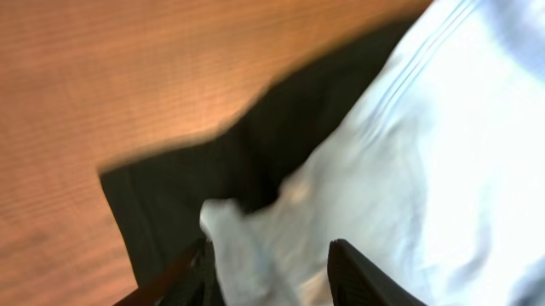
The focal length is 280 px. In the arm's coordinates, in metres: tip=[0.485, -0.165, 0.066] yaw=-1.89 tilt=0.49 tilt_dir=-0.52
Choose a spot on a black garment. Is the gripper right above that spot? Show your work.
Black garment: pixel (157, 188)
Spot straight below the gripper: (259, 219)
Gap right in the image ~ -0.056 m
Gap up in the image ~ 0.017 m
Image right, in the arm's axes = (cos(yaw), sin(yaw)) = (cos(-1.89), sin(-1.89)) = (-0.314, -0.949)
Image up, in the arm's axes = (-sin(yaw), cos(yaw)) = (0.949, -0.314)
Move = gap right * image right + gap up * image up = -0.056 * (-0.314, -0.949) + 0.017 * (0.949, -0.314) = (0.034, 0.048) m
New position = tip + move = (0.485, -0.165) + (0.034, 0.048) = (0.519, -0.117) m
Length of the move = sqrt(0.034**2 + 0.048**2) = 0.059 m
Lined up (within 0.02 m)? 0.059 >= 0.02, so no
